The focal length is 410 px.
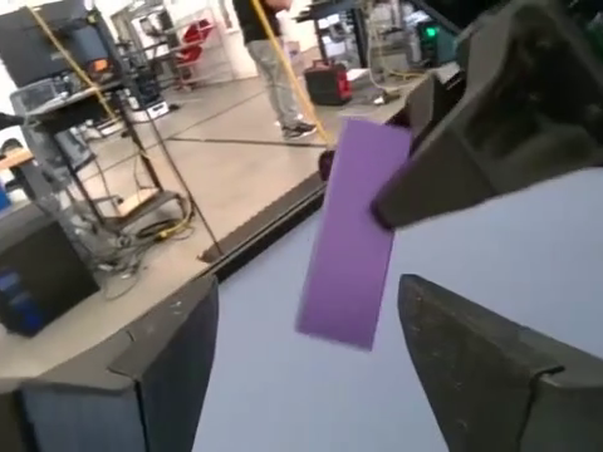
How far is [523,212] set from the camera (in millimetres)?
427

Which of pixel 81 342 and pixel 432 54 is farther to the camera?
pixel 432 54

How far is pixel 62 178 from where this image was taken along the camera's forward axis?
257.2 cm

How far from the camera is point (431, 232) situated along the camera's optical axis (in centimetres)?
44.1

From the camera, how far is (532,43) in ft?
0.426

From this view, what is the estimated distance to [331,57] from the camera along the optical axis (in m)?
4.171

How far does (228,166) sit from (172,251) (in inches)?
47.94

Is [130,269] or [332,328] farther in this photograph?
[130,269]

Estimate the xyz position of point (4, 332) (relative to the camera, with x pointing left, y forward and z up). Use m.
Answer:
(1.624, 2.090, -0.581)

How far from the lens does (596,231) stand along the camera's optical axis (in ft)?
1.234

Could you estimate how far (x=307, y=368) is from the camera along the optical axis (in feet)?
1.069

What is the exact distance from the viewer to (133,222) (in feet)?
8.996

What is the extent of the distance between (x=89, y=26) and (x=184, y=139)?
2.308 metres

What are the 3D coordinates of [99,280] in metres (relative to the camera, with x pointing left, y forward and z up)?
(1.183, 2.300, -0.321)

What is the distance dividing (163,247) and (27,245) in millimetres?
738

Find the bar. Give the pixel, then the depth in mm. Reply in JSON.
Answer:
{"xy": [351, 232], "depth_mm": 138}

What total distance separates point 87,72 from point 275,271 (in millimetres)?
2400

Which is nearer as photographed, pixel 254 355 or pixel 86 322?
pixel 254 355
